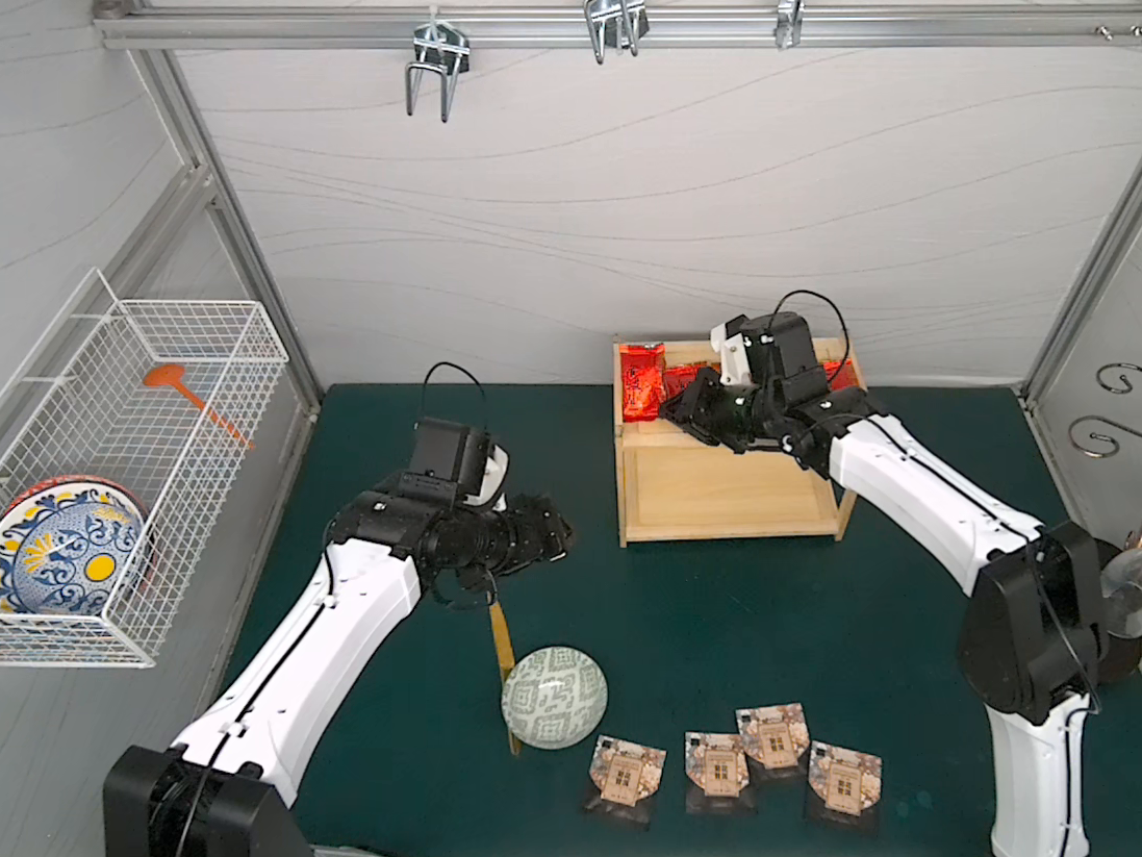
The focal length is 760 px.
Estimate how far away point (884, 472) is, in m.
0.63
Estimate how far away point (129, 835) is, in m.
0.41
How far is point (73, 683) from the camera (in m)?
0.74
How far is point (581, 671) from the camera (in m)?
0.90
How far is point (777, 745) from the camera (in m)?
0.87
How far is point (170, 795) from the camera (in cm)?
43.6
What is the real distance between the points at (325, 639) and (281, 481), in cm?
78.4
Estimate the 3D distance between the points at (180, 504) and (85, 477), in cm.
7.0
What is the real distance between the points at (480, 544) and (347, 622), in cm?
18.8
